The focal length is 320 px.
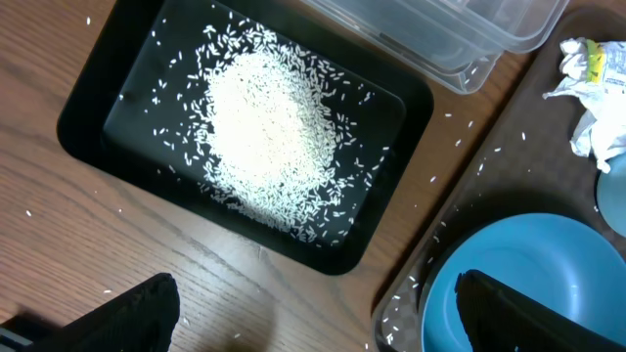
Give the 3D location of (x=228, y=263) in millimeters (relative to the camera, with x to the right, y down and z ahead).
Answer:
(-83, 83, 304)

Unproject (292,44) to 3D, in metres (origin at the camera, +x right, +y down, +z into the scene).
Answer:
(-0.021, -0.124, 0.297)

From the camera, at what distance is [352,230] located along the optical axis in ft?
1.005

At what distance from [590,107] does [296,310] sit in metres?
0.346

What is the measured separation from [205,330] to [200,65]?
0.252 meters

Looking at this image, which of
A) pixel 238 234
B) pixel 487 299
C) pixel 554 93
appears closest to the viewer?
pixel 487 299

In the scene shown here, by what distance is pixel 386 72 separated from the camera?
298 mm

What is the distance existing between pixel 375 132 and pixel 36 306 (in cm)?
35.7

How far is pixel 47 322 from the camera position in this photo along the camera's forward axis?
0.964 feet

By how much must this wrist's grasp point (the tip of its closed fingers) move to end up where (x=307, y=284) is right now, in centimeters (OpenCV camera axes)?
(-0.7, 7.1, 21.6)

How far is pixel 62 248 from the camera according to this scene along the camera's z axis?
11.50 inches

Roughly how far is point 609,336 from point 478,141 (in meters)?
0.221

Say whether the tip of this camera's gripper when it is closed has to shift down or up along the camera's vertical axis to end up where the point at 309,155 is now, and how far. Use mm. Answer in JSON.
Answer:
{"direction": "up", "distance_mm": 53}

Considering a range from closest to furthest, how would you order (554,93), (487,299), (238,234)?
1. (487,299)
2. (238,234)
3. (554,93)

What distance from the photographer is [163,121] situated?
0.954 feet

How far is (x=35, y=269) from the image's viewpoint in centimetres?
29.1

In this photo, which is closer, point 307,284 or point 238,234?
point 238,234

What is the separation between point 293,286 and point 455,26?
0.860ft

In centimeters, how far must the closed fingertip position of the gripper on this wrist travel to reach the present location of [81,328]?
5.6

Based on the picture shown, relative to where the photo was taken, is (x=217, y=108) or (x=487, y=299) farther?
(x=217, y=108)

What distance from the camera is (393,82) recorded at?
0.985 feet

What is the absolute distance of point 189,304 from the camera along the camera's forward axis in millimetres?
303

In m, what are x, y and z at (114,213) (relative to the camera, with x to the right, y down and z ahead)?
(-0.187, 0.035, 0.294)

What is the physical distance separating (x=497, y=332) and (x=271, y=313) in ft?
0.889

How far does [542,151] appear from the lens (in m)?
0.319

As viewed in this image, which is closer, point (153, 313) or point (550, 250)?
point (153, 313)

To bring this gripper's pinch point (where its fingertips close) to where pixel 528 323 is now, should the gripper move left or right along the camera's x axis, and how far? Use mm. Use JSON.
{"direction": "right", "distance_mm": 44}
